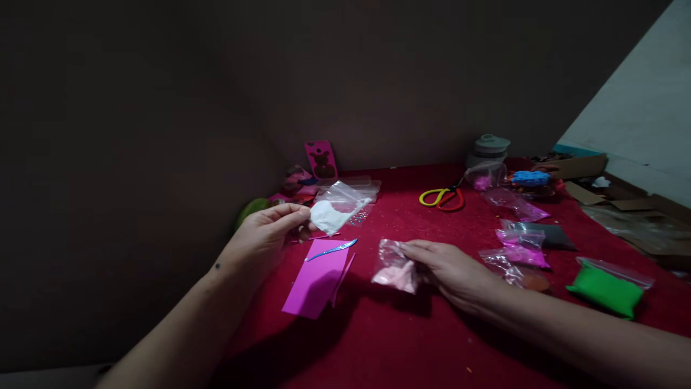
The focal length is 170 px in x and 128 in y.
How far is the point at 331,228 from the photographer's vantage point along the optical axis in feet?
0.68

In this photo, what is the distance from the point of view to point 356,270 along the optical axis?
0.943 feet

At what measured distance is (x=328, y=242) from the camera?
1.146ft

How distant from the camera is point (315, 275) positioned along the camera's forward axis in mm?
296

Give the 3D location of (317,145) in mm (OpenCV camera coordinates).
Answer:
(-81, -192, 515)

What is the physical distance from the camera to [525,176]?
31.6 cm

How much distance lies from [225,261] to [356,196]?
160 millimetres

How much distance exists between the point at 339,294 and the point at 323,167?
0.43 m

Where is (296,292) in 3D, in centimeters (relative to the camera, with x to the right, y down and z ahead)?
(-7.9, 20.8, 28.1)

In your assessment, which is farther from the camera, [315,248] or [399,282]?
[315,248]

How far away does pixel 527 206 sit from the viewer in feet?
1.04

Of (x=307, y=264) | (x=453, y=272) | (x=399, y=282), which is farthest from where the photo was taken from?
(x=307, y=264)

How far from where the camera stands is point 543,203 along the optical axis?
0.32 m

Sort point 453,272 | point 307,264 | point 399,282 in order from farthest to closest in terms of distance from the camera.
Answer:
1. point 307,264
2. point 399,282
3. point 453,272

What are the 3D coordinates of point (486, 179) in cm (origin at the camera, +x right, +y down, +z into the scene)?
(31.9, -4.5, 37.3)

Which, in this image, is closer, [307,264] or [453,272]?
[453,272]

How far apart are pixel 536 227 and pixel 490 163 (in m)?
0.22

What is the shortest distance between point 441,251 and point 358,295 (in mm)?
150

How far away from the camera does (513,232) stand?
273mm

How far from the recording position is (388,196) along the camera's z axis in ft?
1.44

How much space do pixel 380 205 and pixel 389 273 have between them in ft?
0.71

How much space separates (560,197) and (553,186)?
37mm
